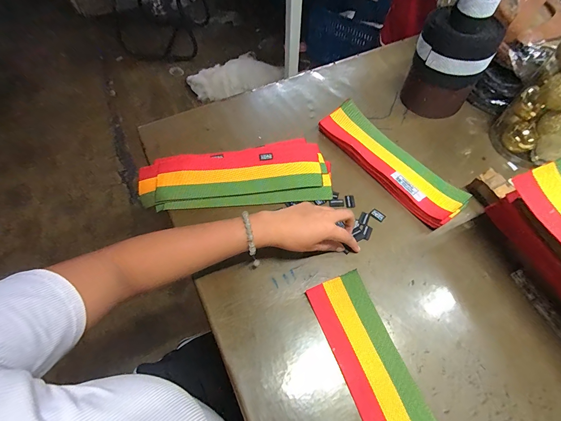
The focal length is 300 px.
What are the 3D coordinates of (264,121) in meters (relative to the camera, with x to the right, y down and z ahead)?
(-0.035, -0.189, 0.631)

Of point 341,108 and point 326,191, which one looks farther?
point 341,108

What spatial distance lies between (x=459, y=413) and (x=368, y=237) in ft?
0.800

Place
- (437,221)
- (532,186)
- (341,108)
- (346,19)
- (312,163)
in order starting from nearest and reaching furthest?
(532,186) < (437,221) < (312,163) < (341,108) < (346,19)

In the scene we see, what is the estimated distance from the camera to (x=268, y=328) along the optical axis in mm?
406

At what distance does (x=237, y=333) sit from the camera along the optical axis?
1.316 feet

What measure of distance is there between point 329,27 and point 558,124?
175.2 centimetres

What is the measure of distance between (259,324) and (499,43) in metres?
0.604

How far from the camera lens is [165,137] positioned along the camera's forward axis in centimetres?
59.1

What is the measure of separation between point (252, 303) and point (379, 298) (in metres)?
0.182

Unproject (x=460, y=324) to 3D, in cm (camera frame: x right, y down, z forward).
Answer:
(24.7, 15.6, 40.7)

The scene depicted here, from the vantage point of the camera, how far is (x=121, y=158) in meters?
1.594

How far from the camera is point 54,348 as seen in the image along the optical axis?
0.251m

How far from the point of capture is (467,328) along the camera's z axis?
0.405 m

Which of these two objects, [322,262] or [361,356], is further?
[322,262]

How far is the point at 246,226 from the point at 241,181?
150 millimetres

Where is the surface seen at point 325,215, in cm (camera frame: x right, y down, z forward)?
(6.2, 0.7, 41.5)

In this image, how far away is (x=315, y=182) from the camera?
1.682ft

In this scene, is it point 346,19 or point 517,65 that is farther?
point 346,19

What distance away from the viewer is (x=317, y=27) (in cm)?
189.2

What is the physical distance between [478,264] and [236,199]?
15.54 inches

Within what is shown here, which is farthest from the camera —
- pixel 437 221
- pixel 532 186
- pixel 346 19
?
pixel 346 19

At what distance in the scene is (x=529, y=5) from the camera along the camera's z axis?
555mm
